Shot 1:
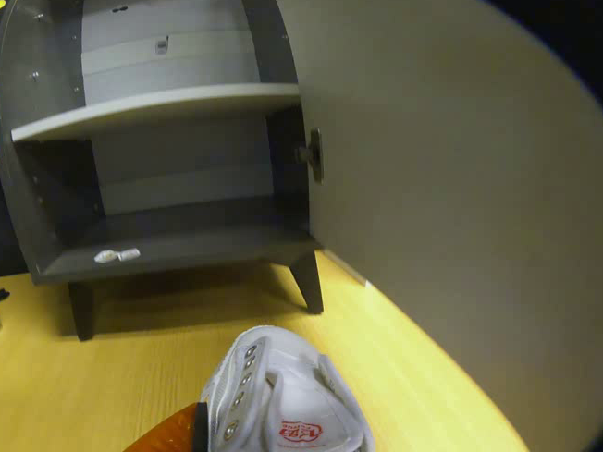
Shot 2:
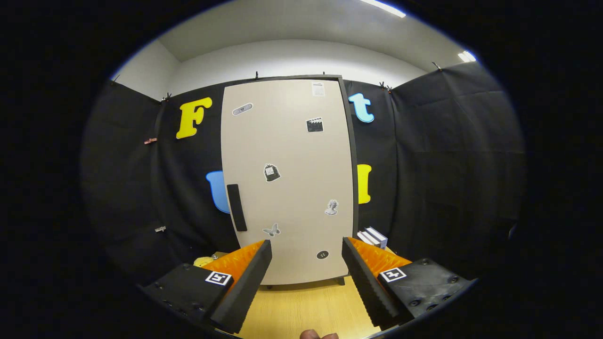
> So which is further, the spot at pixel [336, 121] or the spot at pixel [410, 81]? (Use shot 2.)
the spot at pixel [410, 81]
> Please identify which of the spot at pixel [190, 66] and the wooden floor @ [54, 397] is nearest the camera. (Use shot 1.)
the wooden floor @ [54, 397]
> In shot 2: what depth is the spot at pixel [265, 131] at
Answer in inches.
14in
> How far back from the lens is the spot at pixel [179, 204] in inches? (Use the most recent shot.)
27in
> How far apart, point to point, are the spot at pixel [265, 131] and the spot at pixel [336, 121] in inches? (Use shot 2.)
7in
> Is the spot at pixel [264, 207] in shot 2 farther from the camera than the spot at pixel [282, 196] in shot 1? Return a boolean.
false
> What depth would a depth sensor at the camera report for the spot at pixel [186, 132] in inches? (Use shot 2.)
28in
